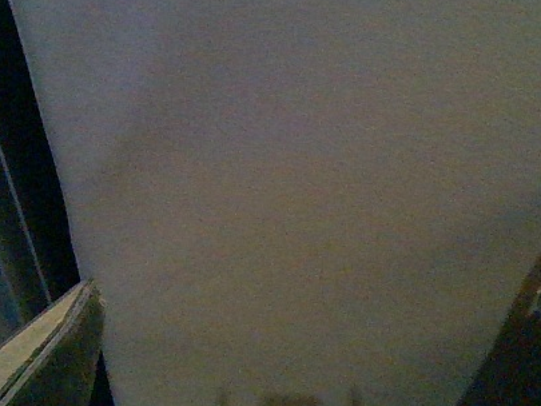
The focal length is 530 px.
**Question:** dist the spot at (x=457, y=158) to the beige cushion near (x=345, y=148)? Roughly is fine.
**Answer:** 6 centimetres

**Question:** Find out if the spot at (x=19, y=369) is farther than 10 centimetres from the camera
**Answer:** Nope

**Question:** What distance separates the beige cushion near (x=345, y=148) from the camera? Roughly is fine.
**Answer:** 27 centimetres

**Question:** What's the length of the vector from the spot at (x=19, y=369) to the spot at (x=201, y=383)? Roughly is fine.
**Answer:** 32 centimetres

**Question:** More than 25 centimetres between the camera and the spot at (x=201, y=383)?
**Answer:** Yep

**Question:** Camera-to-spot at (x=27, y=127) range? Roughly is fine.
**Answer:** 29 centimetres

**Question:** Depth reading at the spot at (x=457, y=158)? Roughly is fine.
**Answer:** 27 centimetres

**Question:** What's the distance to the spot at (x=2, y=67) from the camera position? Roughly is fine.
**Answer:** 27 centimetres

